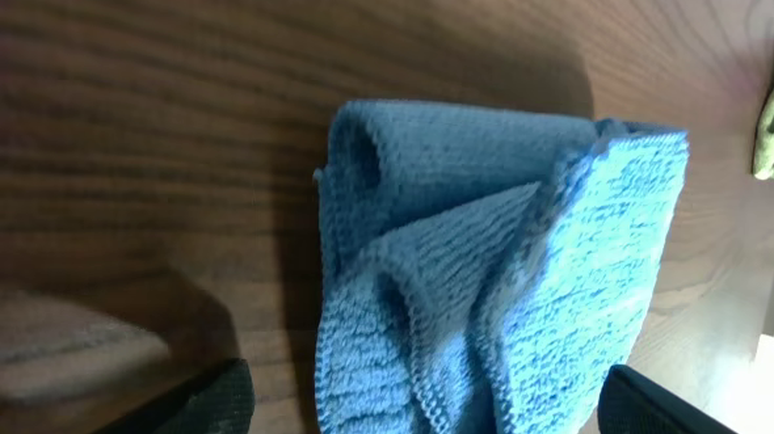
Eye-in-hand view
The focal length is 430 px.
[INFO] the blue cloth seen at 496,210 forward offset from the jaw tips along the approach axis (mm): 19
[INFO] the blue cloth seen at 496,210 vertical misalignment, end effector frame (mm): 34 up
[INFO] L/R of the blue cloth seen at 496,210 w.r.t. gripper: right
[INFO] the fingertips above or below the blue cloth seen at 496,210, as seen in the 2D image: below
